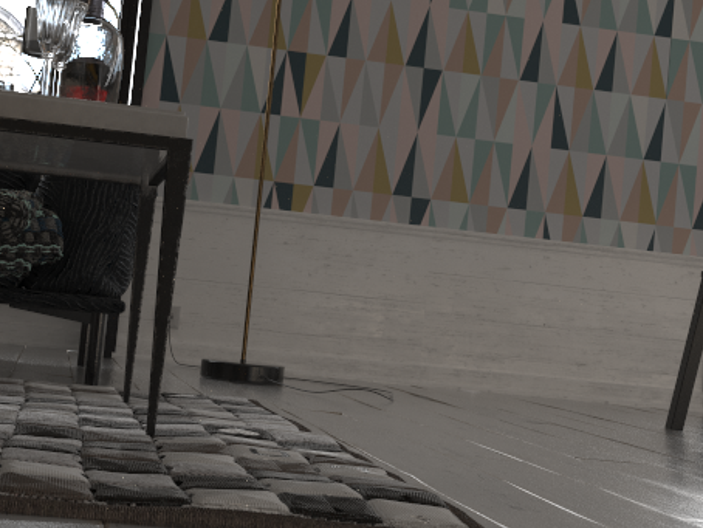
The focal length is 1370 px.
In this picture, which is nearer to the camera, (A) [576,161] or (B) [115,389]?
(B) [115,389]

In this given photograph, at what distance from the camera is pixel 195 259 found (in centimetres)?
499

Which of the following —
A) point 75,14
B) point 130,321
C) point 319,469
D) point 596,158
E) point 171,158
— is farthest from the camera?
point 596,158

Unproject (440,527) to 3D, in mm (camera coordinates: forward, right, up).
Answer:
(1445, 92, -274)

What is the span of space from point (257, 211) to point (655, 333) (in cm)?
189

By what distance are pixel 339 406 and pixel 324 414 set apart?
0.38m

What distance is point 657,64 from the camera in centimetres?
539

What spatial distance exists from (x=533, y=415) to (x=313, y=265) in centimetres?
138

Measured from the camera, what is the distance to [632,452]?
297 cm

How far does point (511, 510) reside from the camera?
179 centimetres

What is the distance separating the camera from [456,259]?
17.0 feet

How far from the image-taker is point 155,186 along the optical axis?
2712 mm

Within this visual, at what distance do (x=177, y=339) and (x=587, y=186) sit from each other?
1.68 meters

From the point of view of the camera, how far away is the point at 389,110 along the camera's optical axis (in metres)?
5.16

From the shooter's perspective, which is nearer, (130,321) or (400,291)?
(130,321)

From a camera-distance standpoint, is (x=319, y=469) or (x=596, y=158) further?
(x=596, y=158)

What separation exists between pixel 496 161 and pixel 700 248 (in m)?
0.88

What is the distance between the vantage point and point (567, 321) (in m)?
5.28

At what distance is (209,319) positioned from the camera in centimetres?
499

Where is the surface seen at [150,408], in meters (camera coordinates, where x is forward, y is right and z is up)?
(2.03, -0.30, -0.21)

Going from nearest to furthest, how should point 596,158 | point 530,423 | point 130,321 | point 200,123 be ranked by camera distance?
1. point 130,321
2. point 530,423
3. point 200,123
4. point 596,158

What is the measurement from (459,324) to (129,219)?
2.11 m

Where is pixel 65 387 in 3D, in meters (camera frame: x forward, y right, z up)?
(2.88, -0.61, -0.26)
